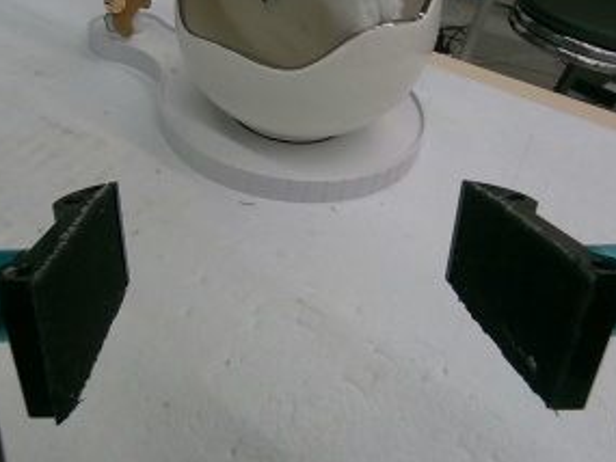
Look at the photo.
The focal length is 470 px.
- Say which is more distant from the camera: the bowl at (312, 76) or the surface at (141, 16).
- The surface at (141, 16)
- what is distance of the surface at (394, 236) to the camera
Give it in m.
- 0.245m
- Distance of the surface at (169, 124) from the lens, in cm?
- 26.1cm
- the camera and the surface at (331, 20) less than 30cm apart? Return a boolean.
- True
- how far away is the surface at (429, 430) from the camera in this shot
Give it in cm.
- 17.5cm
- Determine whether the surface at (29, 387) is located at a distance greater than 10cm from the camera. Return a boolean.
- False
